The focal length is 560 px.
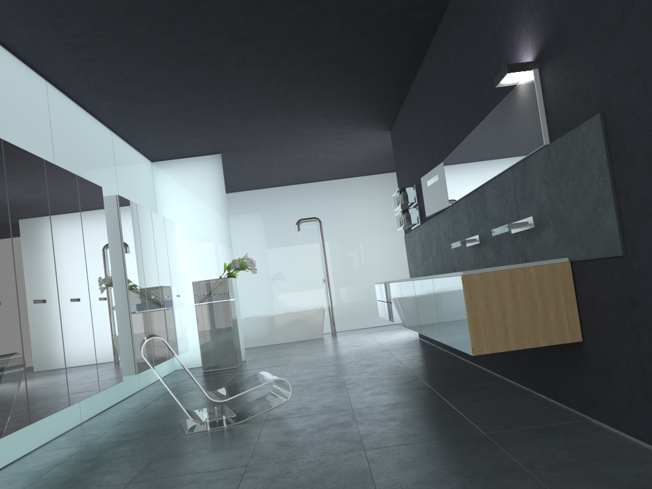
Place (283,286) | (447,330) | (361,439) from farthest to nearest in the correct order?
(283,286)
(447,330)
(361,439)

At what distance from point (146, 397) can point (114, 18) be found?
4.54m

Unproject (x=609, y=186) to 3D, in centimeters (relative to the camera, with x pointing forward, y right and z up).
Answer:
(313, 157, 39)

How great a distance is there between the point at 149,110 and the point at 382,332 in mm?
6969

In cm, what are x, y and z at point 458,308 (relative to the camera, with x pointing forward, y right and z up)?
(391, 92, -36)

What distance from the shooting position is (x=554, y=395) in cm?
432

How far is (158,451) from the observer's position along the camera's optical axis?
14.4ft

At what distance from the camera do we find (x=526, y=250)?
4.47 metres

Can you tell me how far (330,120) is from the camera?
9.13 meters

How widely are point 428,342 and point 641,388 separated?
6161mm

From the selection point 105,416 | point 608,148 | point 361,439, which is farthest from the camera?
point 105,416

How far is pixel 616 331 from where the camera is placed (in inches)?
130

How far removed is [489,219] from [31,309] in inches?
159

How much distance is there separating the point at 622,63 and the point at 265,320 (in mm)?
10536

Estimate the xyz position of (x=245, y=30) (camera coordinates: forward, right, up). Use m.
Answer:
(5.71, -0.82, 2.29)

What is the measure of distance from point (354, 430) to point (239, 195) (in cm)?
1050

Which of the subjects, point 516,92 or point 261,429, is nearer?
point 516,92

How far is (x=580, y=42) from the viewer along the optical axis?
328cm

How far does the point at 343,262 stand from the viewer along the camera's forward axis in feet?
46.0

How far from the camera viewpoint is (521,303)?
372cm

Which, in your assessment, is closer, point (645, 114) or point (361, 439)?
point (645, 114)

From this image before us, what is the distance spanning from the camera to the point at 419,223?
8610 mm

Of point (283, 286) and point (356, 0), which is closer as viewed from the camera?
point (356, 0)
